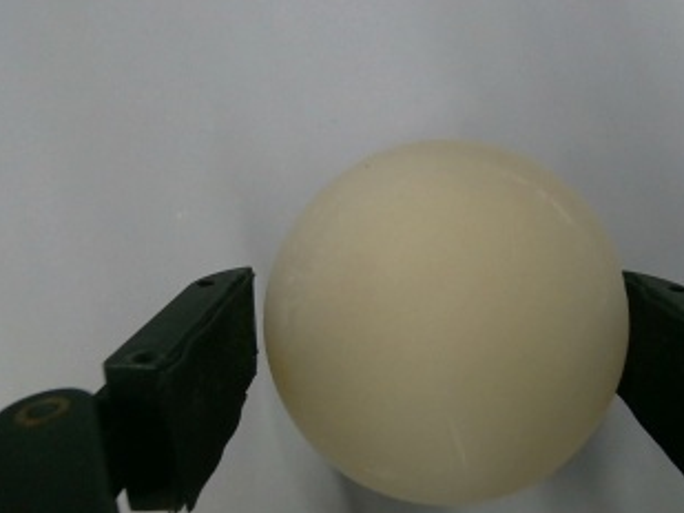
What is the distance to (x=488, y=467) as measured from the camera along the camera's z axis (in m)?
0.08

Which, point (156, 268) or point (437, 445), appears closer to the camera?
point (437, 445)

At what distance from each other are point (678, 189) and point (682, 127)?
0.01 m

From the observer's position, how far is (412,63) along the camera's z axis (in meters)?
0.12

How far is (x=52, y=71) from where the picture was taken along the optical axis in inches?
5.24

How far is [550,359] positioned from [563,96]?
72 mm

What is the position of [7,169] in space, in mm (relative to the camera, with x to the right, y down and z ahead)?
(-87, -23, 134)

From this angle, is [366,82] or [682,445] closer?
[682,445]

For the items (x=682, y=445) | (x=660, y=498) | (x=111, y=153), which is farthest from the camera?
(x=111, y=153)

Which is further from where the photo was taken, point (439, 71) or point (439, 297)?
point (439, 71)

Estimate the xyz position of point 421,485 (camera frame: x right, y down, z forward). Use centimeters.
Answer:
(1.3, 3.8, 7.8)

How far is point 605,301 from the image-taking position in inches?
3.07

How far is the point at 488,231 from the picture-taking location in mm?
79

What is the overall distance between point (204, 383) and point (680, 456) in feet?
0.24

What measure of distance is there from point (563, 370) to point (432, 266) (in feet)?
0.09

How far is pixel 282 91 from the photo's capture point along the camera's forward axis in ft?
0.41

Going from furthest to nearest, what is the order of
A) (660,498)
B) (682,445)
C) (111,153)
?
(111,153) → (660,498) → (682,445)

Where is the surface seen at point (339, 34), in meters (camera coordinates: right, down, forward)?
(0.000, -0.057, 0.122)

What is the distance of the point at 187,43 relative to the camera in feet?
0.42

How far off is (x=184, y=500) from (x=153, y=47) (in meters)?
0.11

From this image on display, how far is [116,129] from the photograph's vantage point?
0.426ft

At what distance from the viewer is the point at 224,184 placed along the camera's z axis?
12.5 centimetres

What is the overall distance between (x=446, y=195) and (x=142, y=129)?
86 millimetres
